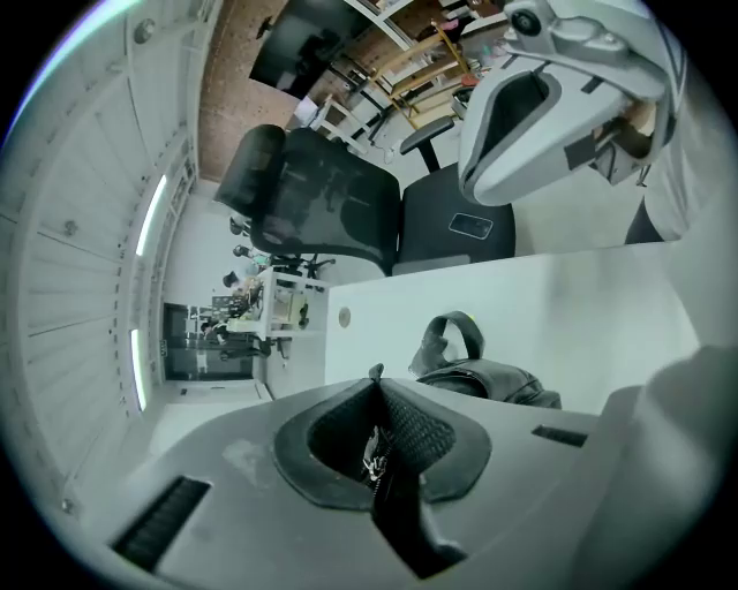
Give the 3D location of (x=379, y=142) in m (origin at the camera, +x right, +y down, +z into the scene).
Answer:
(0.074, -1.837, 1.733)

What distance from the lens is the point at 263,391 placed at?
3.366 metres

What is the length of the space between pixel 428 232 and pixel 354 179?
360 millimetres

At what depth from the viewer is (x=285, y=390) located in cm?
281.5

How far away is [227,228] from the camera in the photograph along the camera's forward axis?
3.228 m

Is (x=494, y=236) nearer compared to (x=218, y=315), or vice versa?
(x=494, y=236)

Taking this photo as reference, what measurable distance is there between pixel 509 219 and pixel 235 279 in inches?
123.17

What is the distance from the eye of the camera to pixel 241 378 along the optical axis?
11.835ft

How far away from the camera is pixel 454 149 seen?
110.4 centimetres

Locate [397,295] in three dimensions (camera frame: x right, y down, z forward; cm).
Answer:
(4.8, 0.5, 35.6)

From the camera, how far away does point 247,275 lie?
7.704 ft

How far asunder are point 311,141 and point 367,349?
0.748 meters

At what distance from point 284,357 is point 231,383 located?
226.3cm

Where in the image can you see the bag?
(490, 380)

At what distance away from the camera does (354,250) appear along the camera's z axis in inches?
24.44

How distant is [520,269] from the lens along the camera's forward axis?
20.4 cm

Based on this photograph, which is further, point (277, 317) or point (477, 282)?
point (277, 317)

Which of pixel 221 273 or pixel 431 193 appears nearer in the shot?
pixel 431 193
